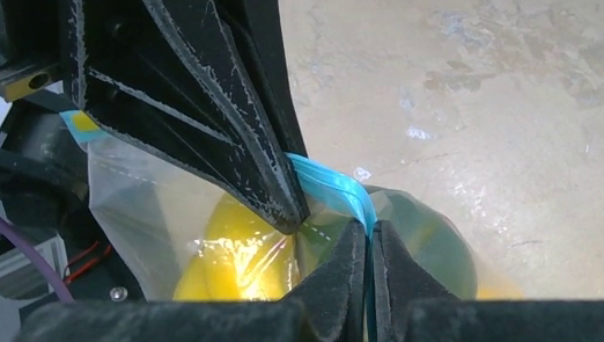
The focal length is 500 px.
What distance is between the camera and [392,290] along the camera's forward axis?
0.289 feet

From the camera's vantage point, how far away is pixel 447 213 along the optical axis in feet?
1.42

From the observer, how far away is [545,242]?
40.3cm

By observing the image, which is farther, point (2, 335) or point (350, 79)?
point (350, 79)

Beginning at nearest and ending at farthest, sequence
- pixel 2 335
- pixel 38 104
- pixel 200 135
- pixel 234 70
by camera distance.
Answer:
1. pixel 234 70
2. pixel 200 135
3. pixel 38 104
4. pixel 2 335

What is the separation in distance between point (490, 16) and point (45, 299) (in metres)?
0.52

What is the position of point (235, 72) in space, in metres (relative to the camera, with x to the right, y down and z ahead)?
(-0.018, -0.027, 0.142)

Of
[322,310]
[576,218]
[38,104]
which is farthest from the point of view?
[576,218]

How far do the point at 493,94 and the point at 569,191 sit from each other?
0.409ft

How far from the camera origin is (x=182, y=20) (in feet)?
0.42

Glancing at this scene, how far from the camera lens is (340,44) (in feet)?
1.83

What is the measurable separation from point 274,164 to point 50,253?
0.37 m

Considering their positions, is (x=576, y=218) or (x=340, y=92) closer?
(x=576, y=218)

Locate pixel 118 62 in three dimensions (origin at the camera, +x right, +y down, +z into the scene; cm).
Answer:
(-5.4, -3.3, 15.8)

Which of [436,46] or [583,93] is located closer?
[583,93]

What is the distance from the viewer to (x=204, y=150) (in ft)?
0.55

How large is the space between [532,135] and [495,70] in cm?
8.7

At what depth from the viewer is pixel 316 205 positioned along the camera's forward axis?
0.16 m

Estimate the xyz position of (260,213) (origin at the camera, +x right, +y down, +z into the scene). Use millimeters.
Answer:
(-13, 14, 170)

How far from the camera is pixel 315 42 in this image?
0.57 m

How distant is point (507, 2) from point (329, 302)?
1.827 ft

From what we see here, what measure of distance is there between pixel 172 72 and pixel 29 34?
4.2 cm

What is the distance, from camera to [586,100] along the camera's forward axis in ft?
1.51
